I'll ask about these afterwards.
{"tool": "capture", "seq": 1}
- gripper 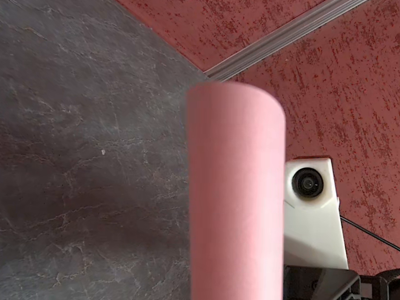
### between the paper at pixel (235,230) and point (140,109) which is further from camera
point (140,109)

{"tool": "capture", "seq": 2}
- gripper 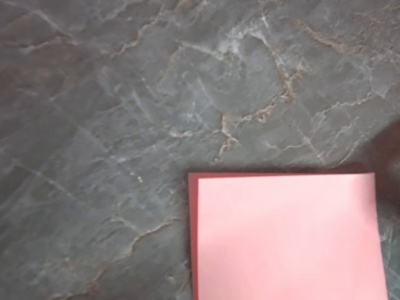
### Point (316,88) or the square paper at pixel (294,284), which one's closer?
square paper at pixel (294,284)

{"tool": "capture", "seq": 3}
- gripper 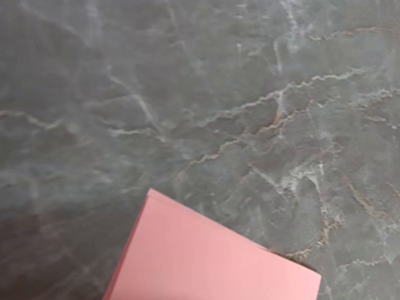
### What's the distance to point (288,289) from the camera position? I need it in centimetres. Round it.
11

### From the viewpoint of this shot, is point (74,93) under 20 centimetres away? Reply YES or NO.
YES

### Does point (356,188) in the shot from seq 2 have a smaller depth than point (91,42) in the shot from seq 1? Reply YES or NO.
YES

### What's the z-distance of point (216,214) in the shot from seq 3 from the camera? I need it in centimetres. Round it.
10

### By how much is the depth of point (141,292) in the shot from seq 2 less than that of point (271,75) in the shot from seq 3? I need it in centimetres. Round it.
3

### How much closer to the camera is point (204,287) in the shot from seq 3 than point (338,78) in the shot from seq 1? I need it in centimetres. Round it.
65

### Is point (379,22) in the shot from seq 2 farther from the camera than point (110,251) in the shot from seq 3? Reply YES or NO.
YES

